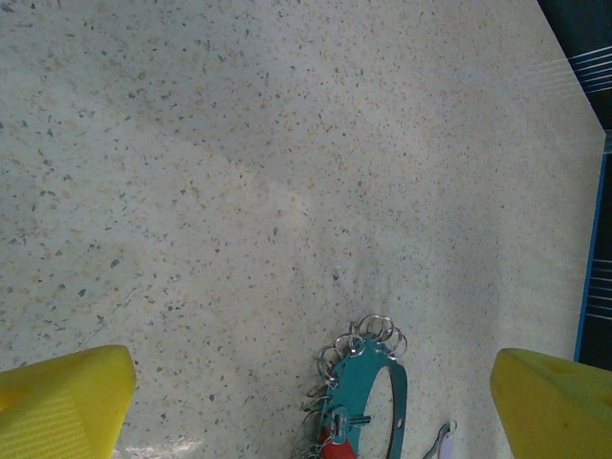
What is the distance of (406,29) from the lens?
31.4 cm

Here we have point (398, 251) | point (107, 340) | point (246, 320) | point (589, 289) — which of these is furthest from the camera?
point (589, 289)

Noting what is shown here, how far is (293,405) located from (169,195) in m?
0.164

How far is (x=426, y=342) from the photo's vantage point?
358mm

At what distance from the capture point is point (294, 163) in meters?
0.245

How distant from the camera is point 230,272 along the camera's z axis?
0.720 feet

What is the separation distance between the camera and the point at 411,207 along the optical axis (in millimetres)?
330

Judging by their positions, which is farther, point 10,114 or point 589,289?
point 589,289

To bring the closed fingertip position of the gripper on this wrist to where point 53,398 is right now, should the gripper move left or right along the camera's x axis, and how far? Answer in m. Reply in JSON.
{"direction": "left", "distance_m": 0.047}

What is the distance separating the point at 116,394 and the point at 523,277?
537 millimetres

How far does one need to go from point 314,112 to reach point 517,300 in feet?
1.334

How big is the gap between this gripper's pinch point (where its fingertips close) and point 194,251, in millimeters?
130

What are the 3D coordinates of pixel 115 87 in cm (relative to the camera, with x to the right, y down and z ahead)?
(-9.0, -6.7, 17.5)

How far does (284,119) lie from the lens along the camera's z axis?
23.8 centimetres

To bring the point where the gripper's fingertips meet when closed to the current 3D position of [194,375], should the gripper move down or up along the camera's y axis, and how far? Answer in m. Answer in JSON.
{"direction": "down", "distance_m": 0.048}

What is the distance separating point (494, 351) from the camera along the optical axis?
1.495ft

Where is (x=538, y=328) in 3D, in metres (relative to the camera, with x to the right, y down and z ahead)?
(0.348, 0.149, 0.551)

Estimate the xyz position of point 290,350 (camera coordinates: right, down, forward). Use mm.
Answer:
(-11, 82, 250)

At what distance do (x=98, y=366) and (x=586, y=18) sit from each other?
70.3 cm

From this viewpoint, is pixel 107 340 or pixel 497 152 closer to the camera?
pixel 107 340

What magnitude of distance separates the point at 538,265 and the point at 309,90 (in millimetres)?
464

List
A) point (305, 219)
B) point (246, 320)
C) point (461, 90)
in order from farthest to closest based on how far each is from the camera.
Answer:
point (461, 90) > point (305, 219) > point (246, 320)

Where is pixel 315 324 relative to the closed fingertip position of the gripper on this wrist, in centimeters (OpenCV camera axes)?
(0.5, 3.3, 17.1)

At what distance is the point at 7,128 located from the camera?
5.93 inches

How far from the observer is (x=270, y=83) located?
0.754 feet

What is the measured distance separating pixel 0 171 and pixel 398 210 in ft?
0.865

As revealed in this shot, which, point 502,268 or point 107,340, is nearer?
point 107,340
